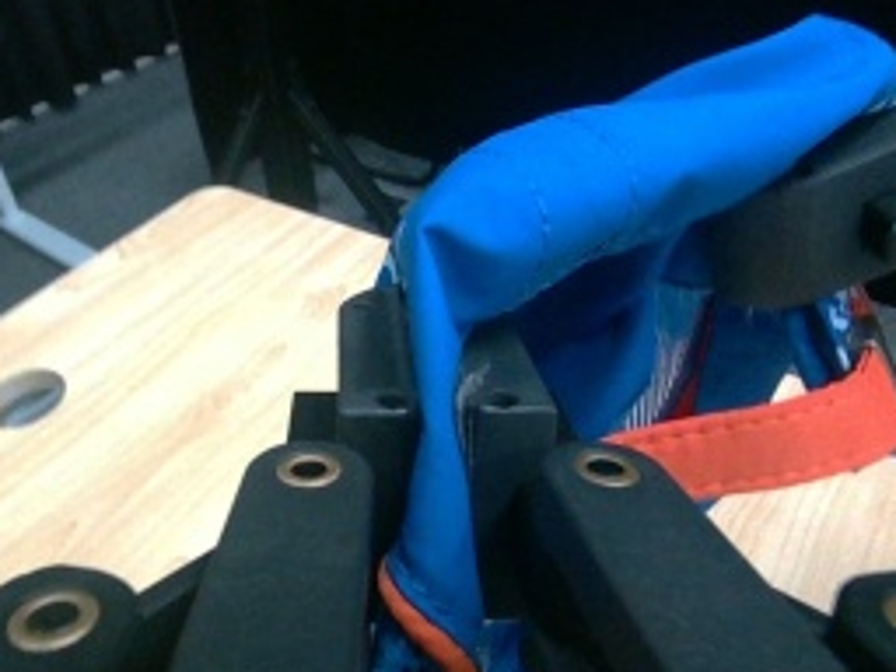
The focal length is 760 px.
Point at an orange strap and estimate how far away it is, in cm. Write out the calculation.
Location: (782, 442)
Endpoints: (753, 406), (780, 486)
Size in the image = √((780 − 753)² + (486 − 406)²) = 84 px
Actual size ≈ 1.2 cm
Distance = focal length × actual size / size in the image = 760 × 1.2 / 84 = 10.9 cm
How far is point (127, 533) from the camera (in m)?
0.381
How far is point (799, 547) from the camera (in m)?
0.340
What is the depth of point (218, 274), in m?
0.544
